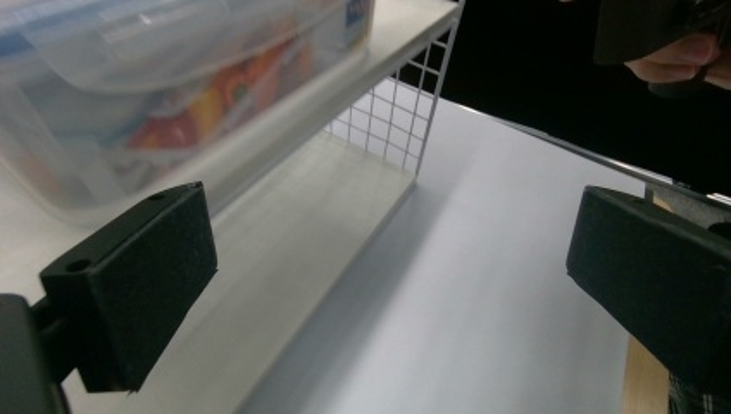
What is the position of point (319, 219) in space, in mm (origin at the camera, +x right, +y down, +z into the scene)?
(-46, 13, 373)

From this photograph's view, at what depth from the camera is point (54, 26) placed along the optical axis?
0.08 meters

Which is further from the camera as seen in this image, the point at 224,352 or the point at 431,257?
the point at 431,257

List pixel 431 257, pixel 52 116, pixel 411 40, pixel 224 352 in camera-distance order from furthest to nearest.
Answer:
pixel 431 257 → pixel 224 352 → pixel 411 40 → pixel 52 116

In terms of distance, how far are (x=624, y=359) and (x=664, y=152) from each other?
128.2 cm

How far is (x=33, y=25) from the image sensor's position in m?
0.08

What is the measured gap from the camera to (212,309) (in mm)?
303

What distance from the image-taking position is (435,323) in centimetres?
32.9

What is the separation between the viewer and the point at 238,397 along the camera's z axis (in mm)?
264

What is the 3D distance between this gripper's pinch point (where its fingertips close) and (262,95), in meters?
0.09

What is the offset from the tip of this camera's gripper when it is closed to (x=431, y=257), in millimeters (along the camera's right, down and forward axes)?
(56, 49, 263)

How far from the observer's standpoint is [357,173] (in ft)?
1.38

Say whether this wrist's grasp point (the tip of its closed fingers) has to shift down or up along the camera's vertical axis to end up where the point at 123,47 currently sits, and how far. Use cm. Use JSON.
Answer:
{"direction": "up", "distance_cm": 4.3}

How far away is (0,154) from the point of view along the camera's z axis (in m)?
0.10

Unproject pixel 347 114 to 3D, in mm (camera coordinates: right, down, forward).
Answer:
(-25, -127, 513)

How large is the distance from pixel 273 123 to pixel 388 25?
5.15 inches

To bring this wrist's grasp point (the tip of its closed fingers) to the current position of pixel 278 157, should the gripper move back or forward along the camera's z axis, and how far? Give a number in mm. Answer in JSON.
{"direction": "forward", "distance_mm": 59}

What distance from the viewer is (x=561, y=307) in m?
0.35

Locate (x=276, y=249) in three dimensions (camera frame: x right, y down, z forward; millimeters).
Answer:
(-82, 39, 347)

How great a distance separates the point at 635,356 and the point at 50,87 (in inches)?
16.74

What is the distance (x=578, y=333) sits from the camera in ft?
1.10

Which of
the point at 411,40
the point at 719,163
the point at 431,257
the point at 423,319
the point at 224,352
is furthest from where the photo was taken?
the point at 719,163

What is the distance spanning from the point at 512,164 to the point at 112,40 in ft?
1.52

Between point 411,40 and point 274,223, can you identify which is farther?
point 274,223

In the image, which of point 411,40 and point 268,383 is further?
point 268,383

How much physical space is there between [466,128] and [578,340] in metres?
0.30

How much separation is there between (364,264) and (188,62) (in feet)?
0.89
